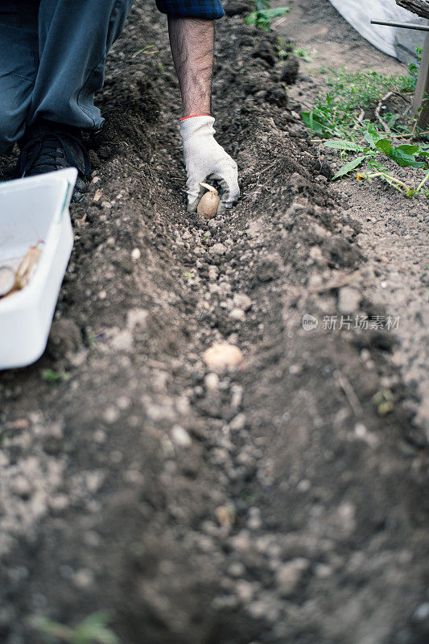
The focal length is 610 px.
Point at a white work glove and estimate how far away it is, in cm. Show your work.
Location: (207, 163)
Edge pixels: (191, 116), (223, 211)
Size in pixels = √((223 - 191)² + (211 - 116)²) = 100 px
Physical size ≈ 17.3 cm
Depth = focal length × physical size / size in pixels = 610 × 17.3 / 100 = 105.5 cm
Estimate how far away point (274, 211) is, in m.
0.97
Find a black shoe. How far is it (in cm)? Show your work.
Location: (53, 153)
Edge pixels: (22, 138), (90, 170)
Size in pixels = √((90 - 22)² + (170 - 138)²) = 75 px
Physical size ≈ 12.8 cm
Depth = focal length × physical size / size in pixels = 610 × 12.8 / 75 = 104.1 cm
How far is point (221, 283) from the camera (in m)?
0.93
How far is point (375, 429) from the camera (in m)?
0.71
